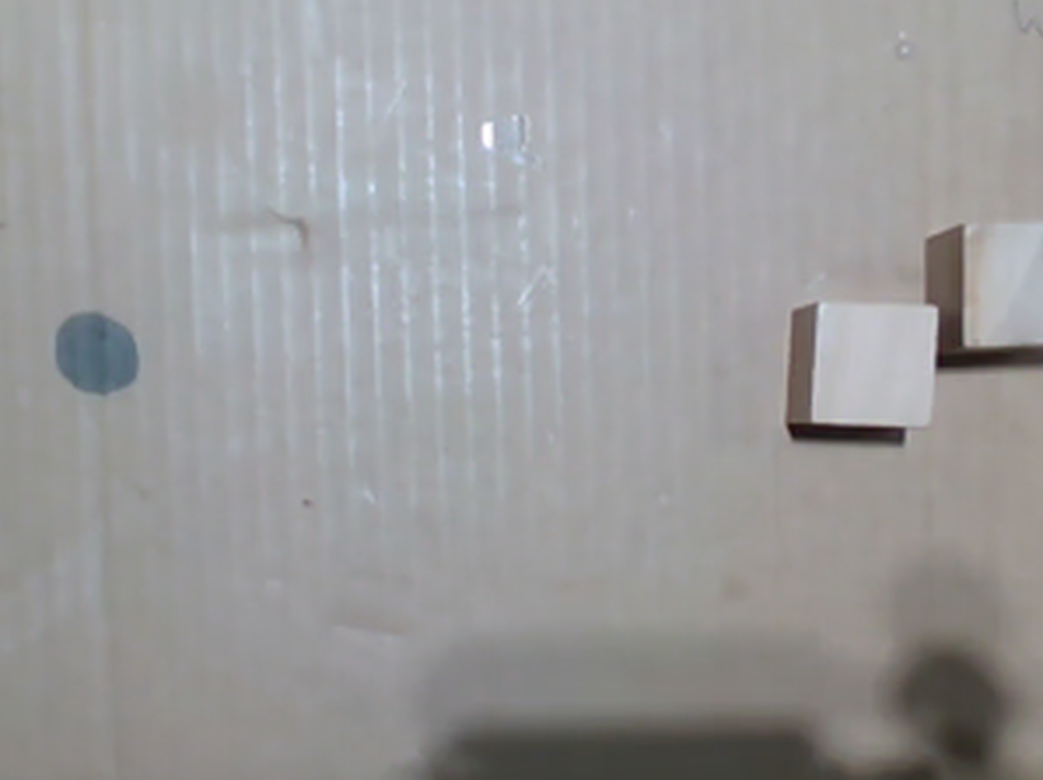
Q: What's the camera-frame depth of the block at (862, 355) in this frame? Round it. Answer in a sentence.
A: Along the camera's viewing axis, the block at (862, 355) is 39 centimetres out.
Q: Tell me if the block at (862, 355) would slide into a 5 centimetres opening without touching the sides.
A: yes
